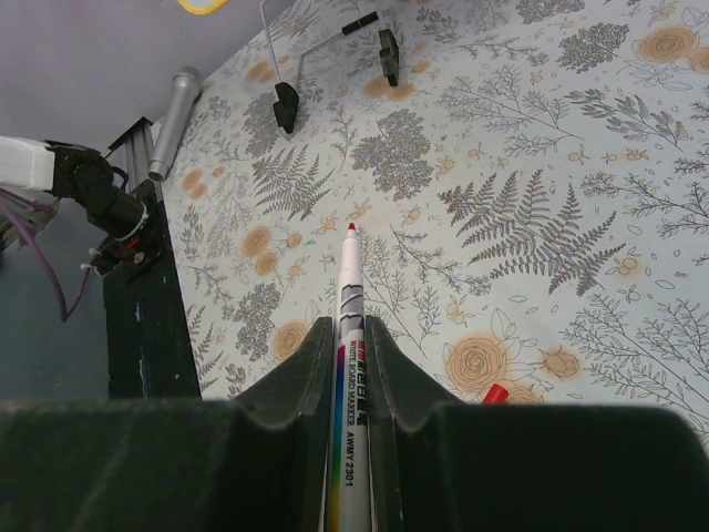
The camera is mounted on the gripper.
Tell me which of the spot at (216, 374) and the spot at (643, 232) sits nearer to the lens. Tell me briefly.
The spot at (643, 232) is closer to the camera.
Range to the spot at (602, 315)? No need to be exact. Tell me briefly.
It's about 29 centimetres away.
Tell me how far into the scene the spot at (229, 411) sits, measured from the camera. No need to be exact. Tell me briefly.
Approximately 4 centimetres.
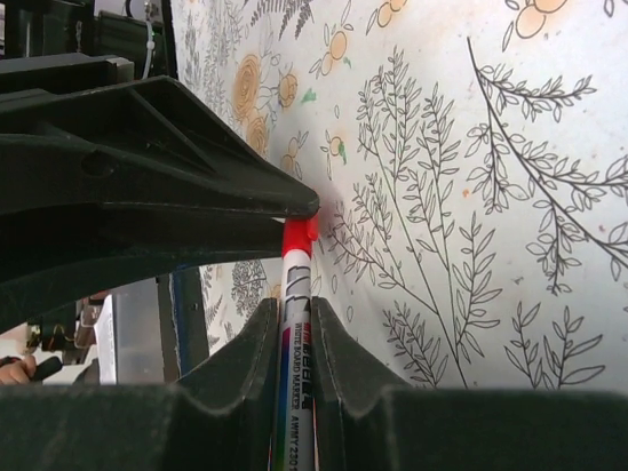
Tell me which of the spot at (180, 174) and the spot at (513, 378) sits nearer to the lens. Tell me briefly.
The spot at (513, 378) is closer to the camera.
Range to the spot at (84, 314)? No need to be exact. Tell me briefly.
It's about 83 centimetres away.
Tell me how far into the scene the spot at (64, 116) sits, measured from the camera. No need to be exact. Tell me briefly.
Approximately 14 centimetres.
